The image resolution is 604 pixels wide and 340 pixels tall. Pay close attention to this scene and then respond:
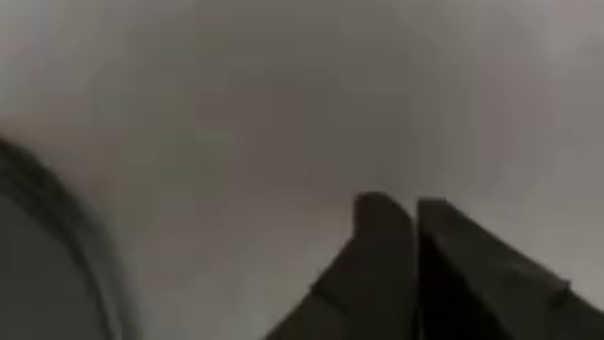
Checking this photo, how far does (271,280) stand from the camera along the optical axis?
0.121m

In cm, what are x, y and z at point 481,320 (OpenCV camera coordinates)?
(1.7, 1.4, 7.1)

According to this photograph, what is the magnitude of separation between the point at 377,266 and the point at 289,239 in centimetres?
3.7

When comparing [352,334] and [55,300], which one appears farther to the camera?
[55,300]

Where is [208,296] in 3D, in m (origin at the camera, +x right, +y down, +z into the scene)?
(-0.015, 0.020, 0.123)

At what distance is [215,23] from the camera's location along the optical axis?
107 mm

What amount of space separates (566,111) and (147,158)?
0.211 feet

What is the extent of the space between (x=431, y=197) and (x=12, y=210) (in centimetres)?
6.6

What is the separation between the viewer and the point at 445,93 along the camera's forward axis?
108 millimetres

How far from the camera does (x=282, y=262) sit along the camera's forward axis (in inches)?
4.73

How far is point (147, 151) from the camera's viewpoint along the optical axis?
115 mm

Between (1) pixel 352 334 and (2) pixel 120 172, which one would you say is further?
(2) pixel 120 172

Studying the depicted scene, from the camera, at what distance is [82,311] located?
124 millimetres

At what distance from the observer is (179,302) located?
0.408 ft

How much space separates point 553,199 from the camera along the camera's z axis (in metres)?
0.112

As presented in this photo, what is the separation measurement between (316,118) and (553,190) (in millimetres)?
38

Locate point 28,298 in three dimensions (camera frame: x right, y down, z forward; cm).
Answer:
(-4.3, 2.0, 12.2)

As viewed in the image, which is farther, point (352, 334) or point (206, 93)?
point (206, 93)

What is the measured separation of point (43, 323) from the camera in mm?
122

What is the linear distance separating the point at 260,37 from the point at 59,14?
3.0 centimetres
